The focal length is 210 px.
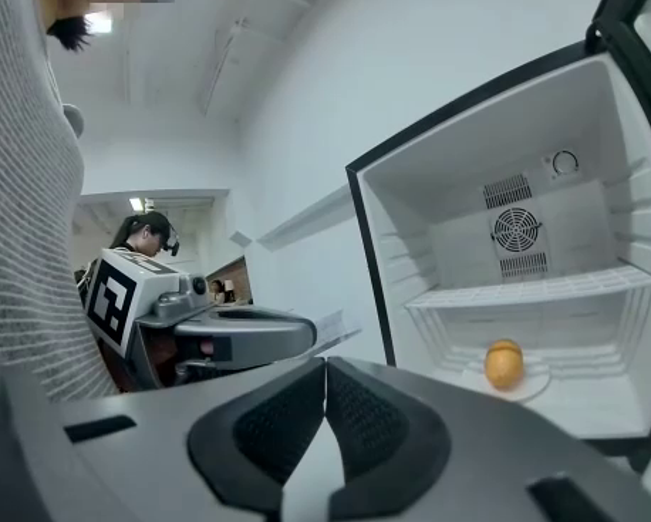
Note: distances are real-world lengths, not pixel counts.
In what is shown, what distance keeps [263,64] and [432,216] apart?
2425 mm

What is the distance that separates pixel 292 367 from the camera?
0.095m

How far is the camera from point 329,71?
3.703ft

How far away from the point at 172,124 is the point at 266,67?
122.3 cm

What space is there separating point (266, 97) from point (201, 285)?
7.588 ft

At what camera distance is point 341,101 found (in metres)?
1.101

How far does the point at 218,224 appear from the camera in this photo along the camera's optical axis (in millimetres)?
3290

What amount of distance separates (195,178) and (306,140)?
1.390 m

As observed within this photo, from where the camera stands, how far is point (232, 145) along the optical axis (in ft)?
7.514

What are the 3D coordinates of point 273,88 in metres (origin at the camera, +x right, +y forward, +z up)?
(-0.484, 1.658, 1.614)

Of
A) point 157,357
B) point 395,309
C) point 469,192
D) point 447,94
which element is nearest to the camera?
point 157,357

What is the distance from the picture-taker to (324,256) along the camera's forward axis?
5.298 feet

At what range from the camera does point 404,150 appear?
0.899ft

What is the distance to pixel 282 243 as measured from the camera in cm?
208.6

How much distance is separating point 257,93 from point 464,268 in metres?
2.560

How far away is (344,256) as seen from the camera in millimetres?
1451

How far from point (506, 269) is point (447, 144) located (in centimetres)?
27.2

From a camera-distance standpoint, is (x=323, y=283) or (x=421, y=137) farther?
(x=323, y=283)

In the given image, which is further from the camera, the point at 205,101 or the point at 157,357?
the point at 205,101

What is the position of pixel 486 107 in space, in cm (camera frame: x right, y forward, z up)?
(18.5, 17.9, 17.4)

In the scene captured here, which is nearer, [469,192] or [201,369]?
[201,369]

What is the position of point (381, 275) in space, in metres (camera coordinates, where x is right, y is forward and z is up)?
(0.091, 0.340, -0.023)

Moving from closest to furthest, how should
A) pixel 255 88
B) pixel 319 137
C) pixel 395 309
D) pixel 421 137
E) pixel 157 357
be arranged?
pixel 157 357, pixel 421 137, pixel 395 309, pixel 319 137, pixel 255 88
